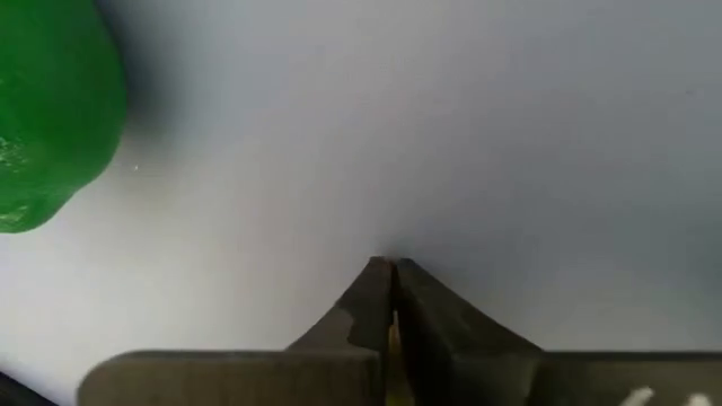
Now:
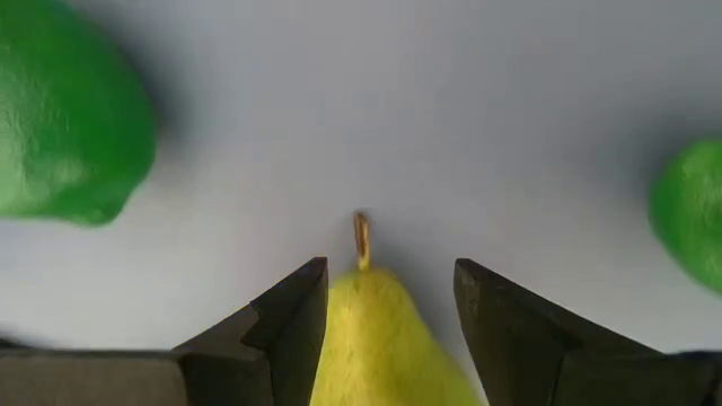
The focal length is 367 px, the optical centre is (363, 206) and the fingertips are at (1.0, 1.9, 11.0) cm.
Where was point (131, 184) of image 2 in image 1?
[77, 183]
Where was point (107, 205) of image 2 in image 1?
[36, 206]
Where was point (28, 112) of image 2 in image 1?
out of view
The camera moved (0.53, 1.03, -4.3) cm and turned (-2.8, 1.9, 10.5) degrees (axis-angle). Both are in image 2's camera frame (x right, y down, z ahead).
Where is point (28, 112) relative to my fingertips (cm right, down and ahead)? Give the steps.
Same point in image 1: out of view, so can't triangulate
Depth by eye ≈ 10.4 cm
Right of the camera = (x - centre x) · depth / focal length = (28 - 363) · 10.4 / 367 = -9.5 cm
Down from the camera = (y - centre y) · depth / focal length = (112 - 206) · 10.4 / 367 = -2.7 cm
From the fingertips = (right, down, depth) - fingertips = (-9.5, -2.7, 10.4) - (1.0, 1.9, 11.0) = (-10.5, -4.6, -0.6) cm
Would the fingertips close on that exact spot? no
